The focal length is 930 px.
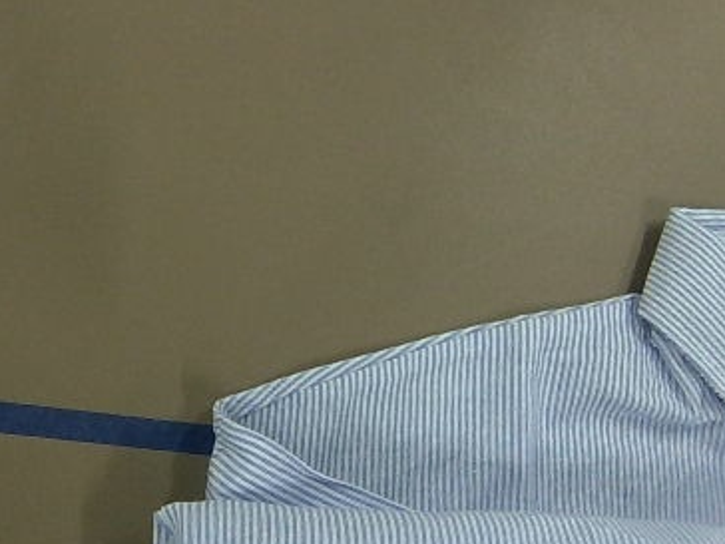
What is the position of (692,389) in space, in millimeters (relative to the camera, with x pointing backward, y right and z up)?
(-346, 117, -42)

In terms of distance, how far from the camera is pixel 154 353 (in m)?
0.305

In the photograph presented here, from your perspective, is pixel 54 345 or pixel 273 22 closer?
pixel 54 345

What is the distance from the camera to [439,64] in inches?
13.68

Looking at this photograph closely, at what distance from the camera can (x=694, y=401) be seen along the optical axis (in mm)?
346

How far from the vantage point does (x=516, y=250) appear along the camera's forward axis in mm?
344

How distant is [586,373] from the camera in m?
0.338

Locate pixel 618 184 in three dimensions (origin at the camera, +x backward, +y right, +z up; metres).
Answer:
(-0.358, 0.095, 0.033)

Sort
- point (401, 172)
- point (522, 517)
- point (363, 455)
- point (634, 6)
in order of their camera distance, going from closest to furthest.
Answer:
point (522, 517)
point (363, 455)
point (401, 172)
point (634, 6)

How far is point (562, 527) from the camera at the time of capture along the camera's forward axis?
0.297 metres

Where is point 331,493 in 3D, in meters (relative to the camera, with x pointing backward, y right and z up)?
(-0.292, -0.010, -0.069)

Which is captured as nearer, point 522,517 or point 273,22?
point 522,517

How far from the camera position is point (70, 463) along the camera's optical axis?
29.3 centimetres

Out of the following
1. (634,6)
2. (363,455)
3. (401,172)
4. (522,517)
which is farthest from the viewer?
(634,6)

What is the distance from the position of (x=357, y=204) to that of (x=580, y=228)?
3.33 inches

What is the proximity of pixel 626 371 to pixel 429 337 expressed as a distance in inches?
2.83

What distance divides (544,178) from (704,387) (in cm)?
9.4

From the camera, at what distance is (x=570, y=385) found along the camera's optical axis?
1.106 feet

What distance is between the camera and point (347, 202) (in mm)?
331

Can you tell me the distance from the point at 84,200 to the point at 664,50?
0.752 feet

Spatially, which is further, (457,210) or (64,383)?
(457,210)

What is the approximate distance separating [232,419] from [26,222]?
95 mm

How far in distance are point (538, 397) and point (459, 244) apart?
0.198 ft
